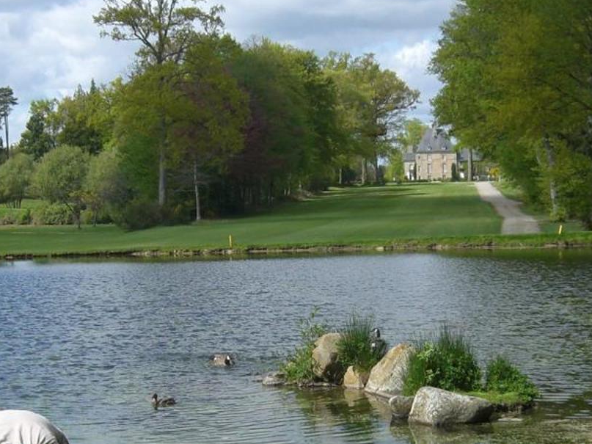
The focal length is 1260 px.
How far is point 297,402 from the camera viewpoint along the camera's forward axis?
24.8 metres

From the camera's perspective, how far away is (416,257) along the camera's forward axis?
202ft

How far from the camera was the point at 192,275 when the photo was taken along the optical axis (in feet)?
184

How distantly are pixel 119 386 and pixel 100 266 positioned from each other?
37.1 meters

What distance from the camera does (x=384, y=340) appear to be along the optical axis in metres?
30.1

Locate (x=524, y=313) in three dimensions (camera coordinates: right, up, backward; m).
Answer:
(6.65, -2.69, -36.90)

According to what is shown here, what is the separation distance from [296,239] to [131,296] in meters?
26.0

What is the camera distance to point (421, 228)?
251 ft

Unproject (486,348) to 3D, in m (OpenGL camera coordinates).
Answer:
(4.50, -3.00, -29.74)

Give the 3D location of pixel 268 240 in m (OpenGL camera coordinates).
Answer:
(-1.62, -1.09, -72.74)

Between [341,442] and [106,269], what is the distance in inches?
1647

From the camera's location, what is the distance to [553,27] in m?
62.3

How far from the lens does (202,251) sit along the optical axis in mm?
68788

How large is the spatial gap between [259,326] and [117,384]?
10.1m

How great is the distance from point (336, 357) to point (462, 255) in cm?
3548

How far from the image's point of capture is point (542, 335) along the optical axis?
3209cm

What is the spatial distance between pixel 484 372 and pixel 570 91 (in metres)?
39.8

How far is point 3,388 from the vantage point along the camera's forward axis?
26.6m
